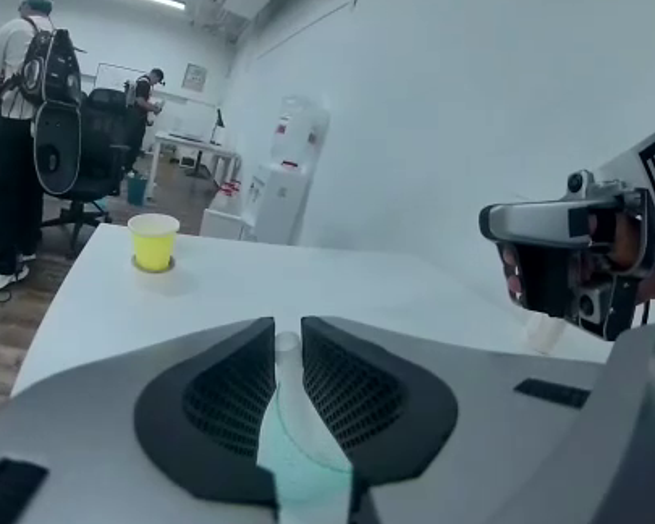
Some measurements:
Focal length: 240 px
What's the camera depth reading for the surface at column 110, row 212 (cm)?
~167.1 cm
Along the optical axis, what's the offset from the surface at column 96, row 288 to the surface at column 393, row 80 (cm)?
~72.2 cm
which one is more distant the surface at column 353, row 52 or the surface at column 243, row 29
the surface at column 243, row 29
